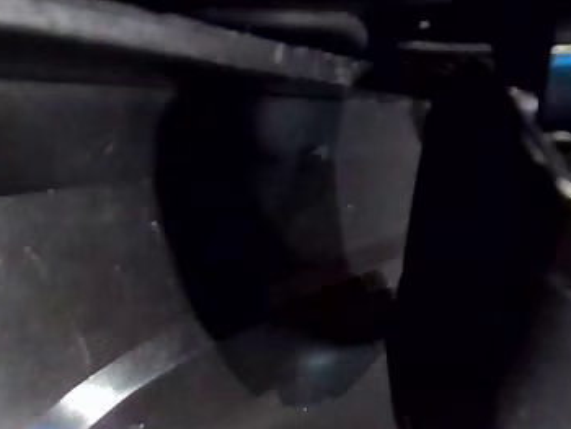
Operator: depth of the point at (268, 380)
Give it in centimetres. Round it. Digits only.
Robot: 9
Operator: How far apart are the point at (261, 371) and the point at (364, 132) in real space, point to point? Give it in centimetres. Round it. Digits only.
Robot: 5
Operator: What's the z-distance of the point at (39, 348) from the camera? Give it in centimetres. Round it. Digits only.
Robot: 7
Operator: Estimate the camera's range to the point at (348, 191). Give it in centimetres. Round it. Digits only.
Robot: 10
